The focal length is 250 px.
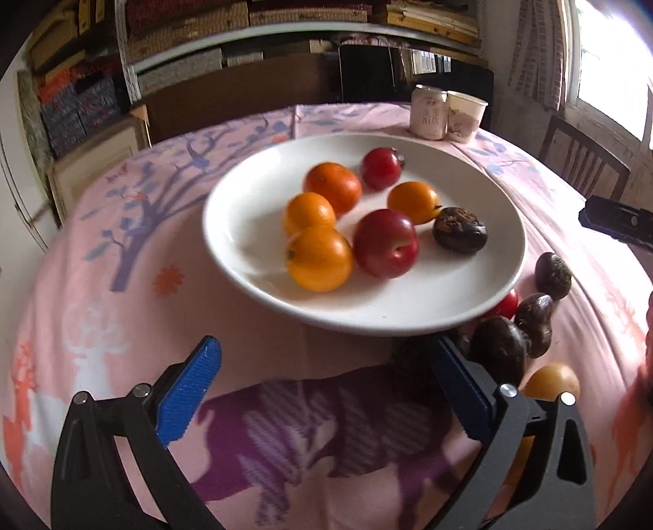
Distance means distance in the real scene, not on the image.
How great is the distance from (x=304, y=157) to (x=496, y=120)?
5.132 feet

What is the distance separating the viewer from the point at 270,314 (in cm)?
15.0

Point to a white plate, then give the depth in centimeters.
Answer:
[245, 220], 19.3 centimeters

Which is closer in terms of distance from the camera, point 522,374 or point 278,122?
point 522,374

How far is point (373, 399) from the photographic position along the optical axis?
11.5 centimetres

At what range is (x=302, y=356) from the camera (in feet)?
0.433

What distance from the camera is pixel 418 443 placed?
3.77 inches

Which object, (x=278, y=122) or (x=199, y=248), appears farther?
(x=278, y=122)

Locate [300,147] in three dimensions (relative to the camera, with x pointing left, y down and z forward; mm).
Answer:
(25, -135, 256)

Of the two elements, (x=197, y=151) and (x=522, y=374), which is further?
(x=197, y=151)

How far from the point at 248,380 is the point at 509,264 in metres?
0.172

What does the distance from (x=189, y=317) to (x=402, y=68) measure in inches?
110.86

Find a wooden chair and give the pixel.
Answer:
(584,163)

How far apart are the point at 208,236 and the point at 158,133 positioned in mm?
1081

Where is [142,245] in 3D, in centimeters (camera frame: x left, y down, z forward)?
(18.0, -2.3, 20.2)

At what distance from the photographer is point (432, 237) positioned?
0.584 feet

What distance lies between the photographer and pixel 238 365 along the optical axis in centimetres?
12.9

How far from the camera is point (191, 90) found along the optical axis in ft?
2.448

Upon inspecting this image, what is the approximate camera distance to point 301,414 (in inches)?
4.36
